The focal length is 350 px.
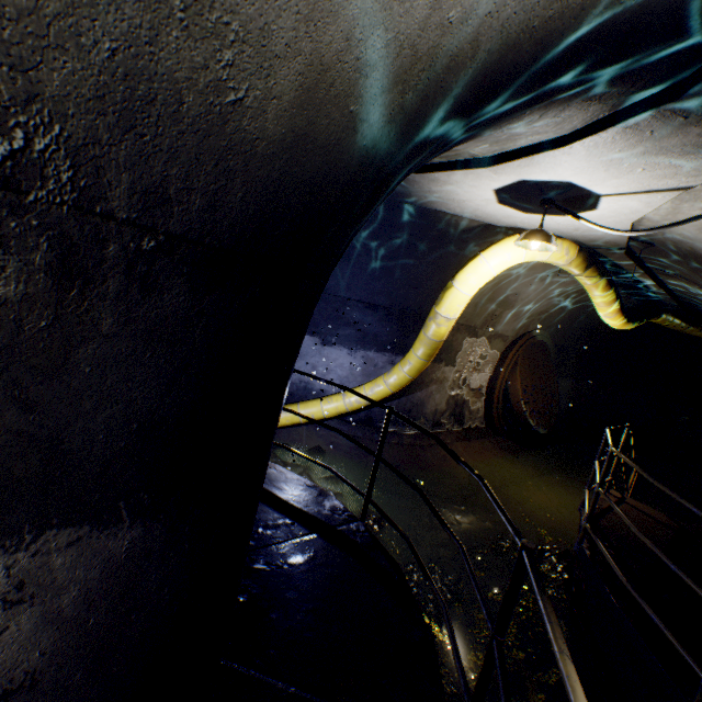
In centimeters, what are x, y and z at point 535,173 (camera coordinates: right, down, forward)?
(176, -169, 335)

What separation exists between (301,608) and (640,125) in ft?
13.3

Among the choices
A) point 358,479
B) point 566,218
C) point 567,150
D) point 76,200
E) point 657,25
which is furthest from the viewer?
point 358,479

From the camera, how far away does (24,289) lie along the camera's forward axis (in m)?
0.80

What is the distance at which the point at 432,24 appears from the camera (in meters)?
1.04

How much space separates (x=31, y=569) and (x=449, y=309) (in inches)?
203

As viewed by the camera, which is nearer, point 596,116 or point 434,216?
point 596,116

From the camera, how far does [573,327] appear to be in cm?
1030

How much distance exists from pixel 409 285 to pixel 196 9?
623cm

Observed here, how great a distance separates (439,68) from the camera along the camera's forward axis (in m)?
1.21

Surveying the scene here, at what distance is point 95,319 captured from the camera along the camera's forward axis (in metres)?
0.92

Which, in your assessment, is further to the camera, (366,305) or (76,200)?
(366,305)

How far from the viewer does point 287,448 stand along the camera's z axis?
4.32 meters

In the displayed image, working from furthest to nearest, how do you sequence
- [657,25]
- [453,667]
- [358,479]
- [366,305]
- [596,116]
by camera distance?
[366,305] > [358,479] > [453,667] > [596,116] > [657,25]

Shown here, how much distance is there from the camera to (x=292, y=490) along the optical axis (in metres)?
3.91

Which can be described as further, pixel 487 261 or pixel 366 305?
pixel 366 305

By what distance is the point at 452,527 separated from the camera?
571cm

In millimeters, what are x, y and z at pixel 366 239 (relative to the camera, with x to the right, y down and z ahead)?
(285, -1994, 6285)

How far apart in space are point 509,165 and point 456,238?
2603 mm

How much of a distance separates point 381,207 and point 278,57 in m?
5.05

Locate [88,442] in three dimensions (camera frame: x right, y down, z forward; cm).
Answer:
(-76, 26, 101)

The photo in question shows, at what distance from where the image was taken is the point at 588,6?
133cm

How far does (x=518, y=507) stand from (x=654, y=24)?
727 centimetres
